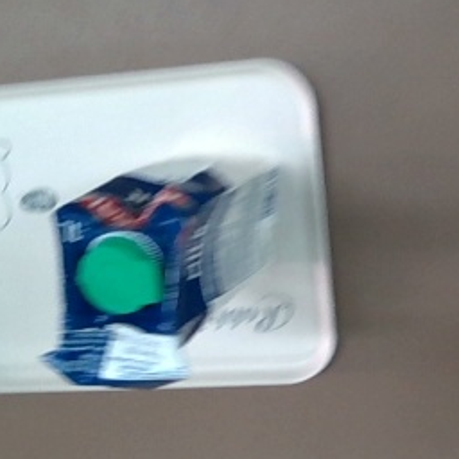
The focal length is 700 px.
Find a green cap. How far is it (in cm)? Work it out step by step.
Pixel: (121, 269)
Endpoints: (119, 237), (119, 312)
Apparent size = 312 - 237 = 75 px
True size: about 3.6 cm
Distance from the camera = focal length * true size / apparent size = 700 * 3.6 / 75 = 33.6 cm
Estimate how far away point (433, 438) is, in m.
0.498
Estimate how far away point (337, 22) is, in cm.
43.2
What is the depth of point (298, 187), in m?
0.455
